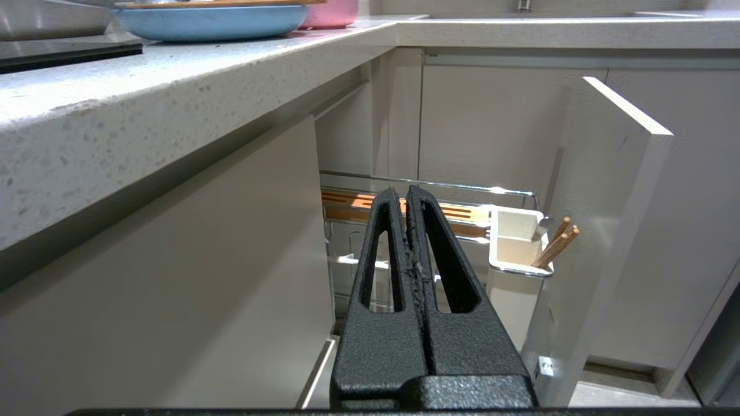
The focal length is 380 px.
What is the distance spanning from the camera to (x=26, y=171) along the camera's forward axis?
0.414ft

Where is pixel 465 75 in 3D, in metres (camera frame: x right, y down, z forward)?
(0.175, -0.255, 0.684)

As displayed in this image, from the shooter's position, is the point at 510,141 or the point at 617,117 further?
the point at 510,141

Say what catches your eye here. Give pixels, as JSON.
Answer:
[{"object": "white bin", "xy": [514, 243]}, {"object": "rack", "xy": [462, 188]}]

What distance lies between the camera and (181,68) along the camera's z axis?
0.22m

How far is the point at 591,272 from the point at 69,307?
19.76 inches

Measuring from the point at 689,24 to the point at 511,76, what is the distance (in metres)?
0.25

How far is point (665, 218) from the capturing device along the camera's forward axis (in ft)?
2.35

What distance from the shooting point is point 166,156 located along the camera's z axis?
18.8 cm

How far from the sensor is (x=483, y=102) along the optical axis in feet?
2.30

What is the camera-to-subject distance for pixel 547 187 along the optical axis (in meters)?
0.75

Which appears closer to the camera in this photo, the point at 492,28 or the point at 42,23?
the point at 42,23

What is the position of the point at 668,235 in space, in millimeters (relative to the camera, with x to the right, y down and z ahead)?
(591, 41, 732)

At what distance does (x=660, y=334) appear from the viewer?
0.85 metres

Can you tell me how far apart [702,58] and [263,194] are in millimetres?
703

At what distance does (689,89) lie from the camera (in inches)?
23.86

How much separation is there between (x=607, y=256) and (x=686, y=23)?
1.349 ft

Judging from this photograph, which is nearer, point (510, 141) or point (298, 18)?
point (298, 18)
